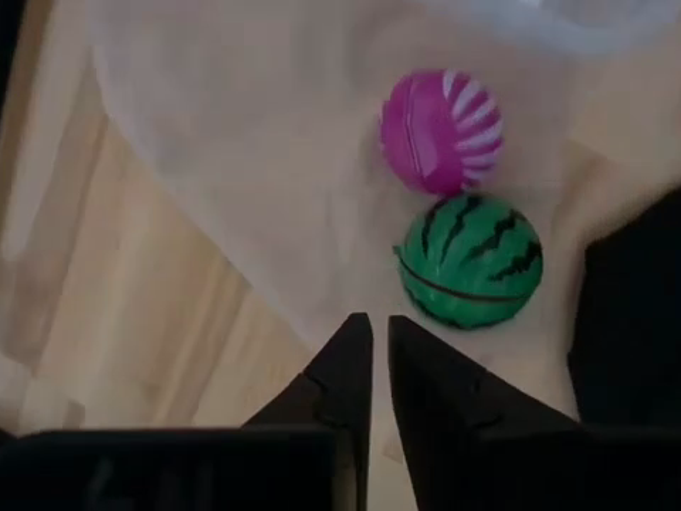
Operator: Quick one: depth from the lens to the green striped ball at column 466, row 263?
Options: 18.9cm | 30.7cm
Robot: 18.9cm
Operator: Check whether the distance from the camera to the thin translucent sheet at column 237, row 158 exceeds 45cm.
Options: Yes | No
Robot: No
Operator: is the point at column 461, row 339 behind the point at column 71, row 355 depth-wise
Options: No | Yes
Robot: No
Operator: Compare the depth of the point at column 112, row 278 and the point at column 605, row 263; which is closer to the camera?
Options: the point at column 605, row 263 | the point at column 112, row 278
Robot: the point at column 605, row 263
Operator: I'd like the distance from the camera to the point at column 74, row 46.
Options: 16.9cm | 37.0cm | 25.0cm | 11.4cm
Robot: 25.0cm
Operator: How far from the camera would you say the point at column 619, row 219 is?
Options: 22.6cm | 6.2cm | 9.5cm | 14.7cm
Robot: 22.6cm
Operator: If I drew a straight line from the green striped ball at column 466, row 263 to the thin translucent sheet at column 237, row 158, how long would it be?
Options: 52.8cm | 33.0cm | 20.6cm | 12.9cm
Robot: 12.9cm
